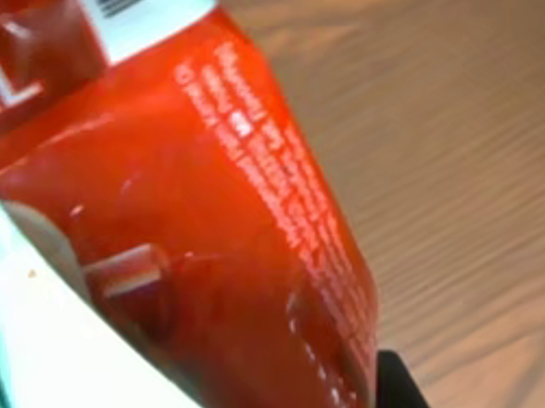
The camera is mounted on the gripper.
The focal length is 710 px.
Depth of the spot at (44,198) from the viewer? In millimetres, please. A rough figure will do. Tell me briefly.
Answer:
Approximately 68 millimetres.
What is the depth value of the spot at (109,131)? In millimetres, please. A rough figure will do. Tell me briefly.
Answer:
Depth: 67 millimetres.
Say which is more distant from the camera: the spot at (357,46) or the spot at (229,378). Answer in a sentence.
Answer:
The spot at (357,46) is the more distant one.
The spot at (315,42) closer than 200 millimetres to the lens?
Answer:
no
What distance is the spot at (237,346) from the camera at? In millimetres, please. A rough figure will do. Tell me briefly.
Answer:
Approximately 68 millimetres.
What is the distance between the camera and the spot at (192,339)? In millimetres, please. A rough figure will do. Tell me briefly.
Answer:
Around 69 millimetres.
